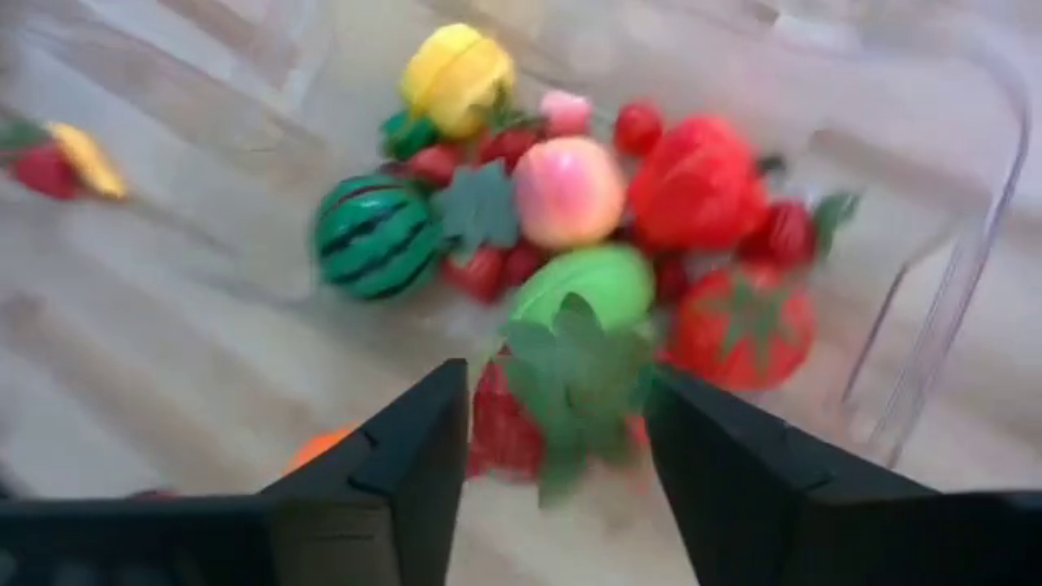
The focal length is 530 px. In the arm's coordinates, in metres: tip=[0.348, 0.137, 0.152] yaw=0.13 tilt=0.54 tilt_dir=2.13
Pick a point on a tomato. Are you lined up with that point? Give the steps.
Tomato: at (741, 323)
Spot straight below the gripper: (618, 370)
Gap right in the picture ≈ 0.052 m
Gap up in the picture ≈ 0.019 m
Picture right, in the arm's axes = (cos(yaw), sin(yaw)) = (cos(0.13), sin(0.13)) = (0.992, 0.130)
Picture up, in the arm's axes = (-sin(yaw), cos(yaw)) = (-0.130, 0.992)
Move = gap right · picture right + gap up · picture up = 0.052 · (0.992, 0.130) + 0.019 · (-0.130, 0.992) = (0.049, 0.026) m
Goal = tip + move = (0.348, 0.137) + (0.049, 0.026) = (0.397, 0.163) m
Distance to move = √(0.049² + 0.026²) = 0.055 m
Lined up (within 0.02 m)? 0.055 ≥ 0.02, so no
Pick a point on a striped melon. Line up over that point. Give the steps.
Striped melon: at (378, 236)
Spot straight below the gripper: (618, 370)
Gap right in the picture ≈ -0.098 m
Gap up in the picture ≈ 0.058 m
Picture right, in the arm's axes = (cos(yaw), sin(yaw)) = (cos(0.13), sin(0.13)) = (0.992, 0.130)
Picture up, in the arm's axes = (-sin(yaw), cos(yaw)) = (-0.130, 0.992)
Move = gap right · picture right + gap up · picture up = -0.098 · (0.992, 0.130) + 0.058 · (-0.130, 0.992) = (-0.105, 0.045) m
Goal = tip + move = (0.348, 0.137) + (-0.105, 0.045) = (0.243, 0.182) m
Distance to move = √((-0.105)² + 0.045²) = 0.114 m
Already lined up (within 0.02 m)? 0.114 ≥ 0.02, so no
